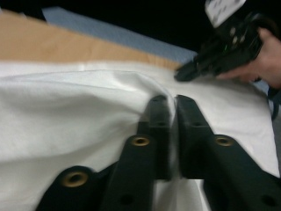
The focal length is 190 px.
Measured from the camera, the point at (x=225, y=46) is 27.2 cm away.
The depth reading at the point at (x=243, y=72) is 29.3 cm.
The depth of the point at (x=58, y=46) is 39.6 cm.
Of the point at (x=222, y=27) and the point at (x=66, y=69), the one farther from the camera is the point at (x=66, y=69).
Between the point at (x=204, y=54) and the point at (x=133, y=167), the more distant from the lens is the point at (x=204, y=54).
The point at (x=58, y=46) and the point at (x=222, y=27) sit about 31.2 cm from each other.
